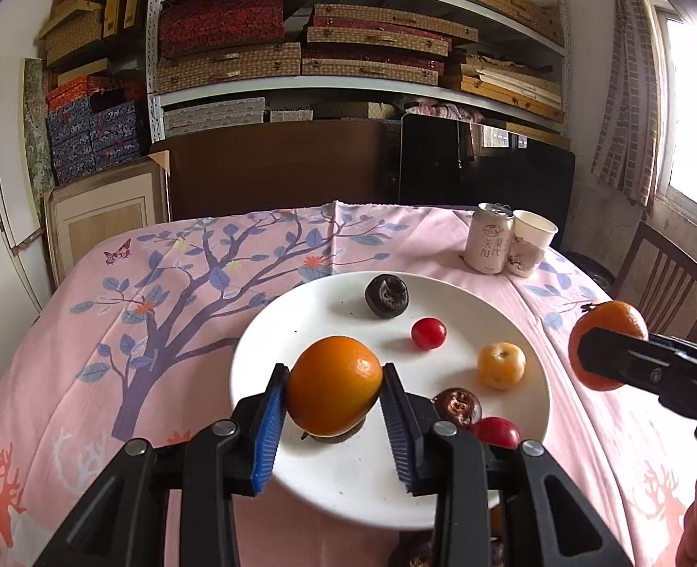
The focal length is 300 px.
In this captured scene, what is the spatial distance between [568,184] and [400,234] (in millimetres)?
1282

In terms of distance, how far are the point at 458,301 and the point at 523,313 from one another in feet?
0.350

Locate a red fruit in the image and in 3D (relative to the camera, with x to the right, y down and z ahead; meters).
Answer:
(496,432), at (0.093, 0.090, 0.152)

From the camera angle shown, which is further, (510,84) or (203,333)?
(510,84)

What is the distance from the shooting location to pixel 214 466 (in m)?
0.058

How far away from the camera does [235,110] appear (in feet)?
3.026

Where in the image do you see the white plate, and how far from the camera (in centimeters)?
(337, 494), 14.4 centimeters

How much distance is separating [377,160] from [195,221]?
774 millimetres

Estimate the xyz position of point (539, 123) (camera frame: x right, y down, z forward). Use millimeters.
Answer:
(945, -796, 1097)

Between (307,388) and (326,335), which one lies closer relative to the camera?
(307,388)

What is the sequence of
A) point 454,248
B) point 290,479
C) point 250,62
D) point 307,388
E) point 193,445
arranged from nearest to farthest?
point 193,445
point 307,388
point 290,479
point 454,248
point 250,62

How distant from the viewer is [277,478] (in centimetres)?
13.4

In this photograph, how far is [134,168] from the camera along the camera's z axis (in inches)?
32.71

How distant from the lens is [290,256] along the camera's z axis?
408mm

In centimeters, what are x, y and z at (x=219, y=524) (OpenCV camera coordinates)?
(-2.6, 4.8, 4.1)

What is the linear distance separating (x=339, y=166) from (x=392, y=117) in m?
0.358

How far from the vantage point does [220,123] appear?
93.1cm

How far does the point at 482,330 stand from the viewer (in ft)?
0.911

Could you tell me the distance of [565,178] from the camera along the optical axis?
1.120 metres
